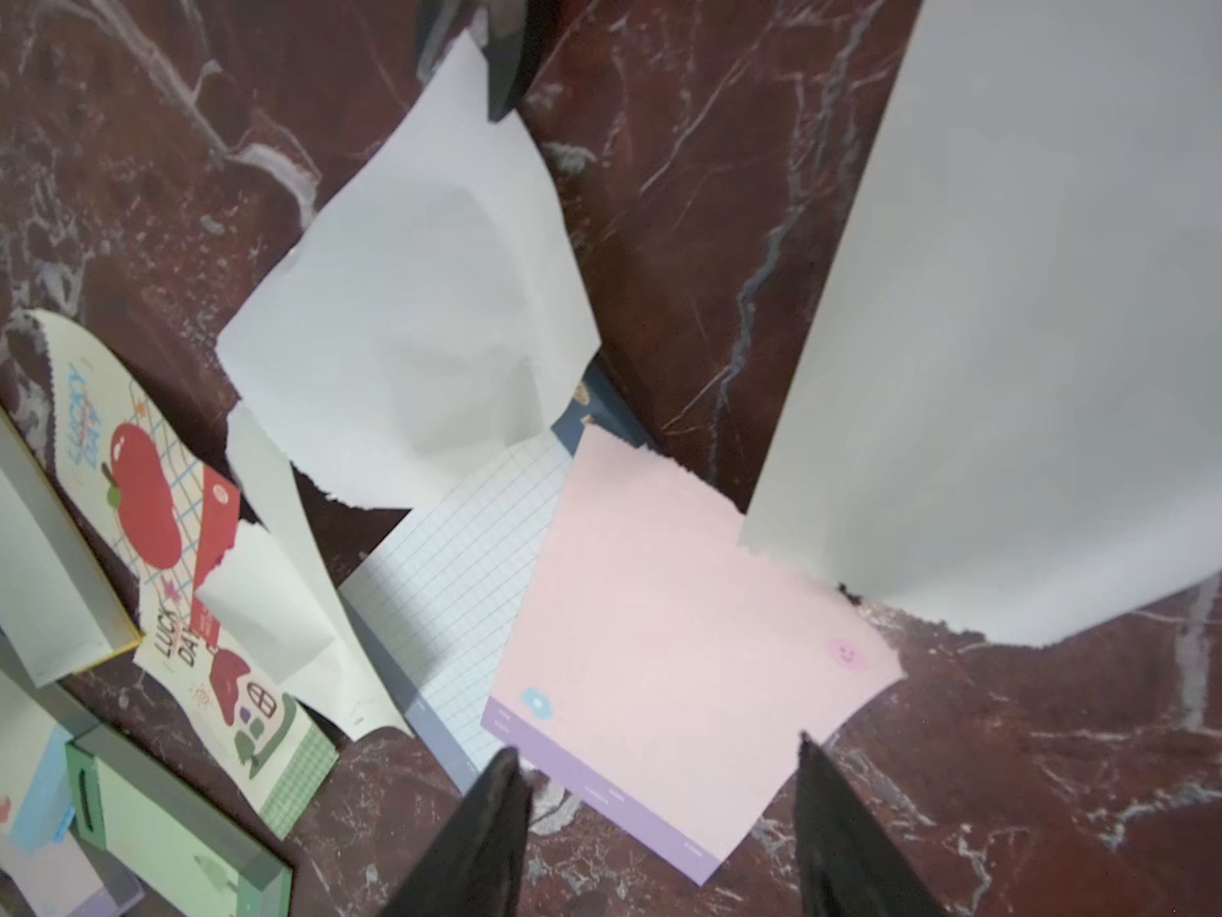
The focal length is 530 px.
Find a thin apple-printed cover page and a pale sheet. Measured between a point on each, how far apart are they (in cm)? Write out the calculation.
Thin apple-printed cover page: pixel (158, 503), depth ≈ 22.1 cm
Pale sheet: pixel (406, 348), depth ≈ 14.7 cm
Difference in the image plane ≈ 14.5 cm
Depth difference = 22.1 - 14.7 = 7.4 cm
Straight-line distance = √(difference in the image plane² + depth difference²) = √(14.5² + 7.4²) = 16.3 cm
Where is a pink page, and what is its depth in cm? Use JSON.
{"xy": [681, 651], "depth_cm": 15.2}
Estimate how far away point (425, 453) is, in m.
0.143
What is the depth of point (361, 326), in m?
0.153
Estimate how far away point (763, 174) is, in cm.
12.2
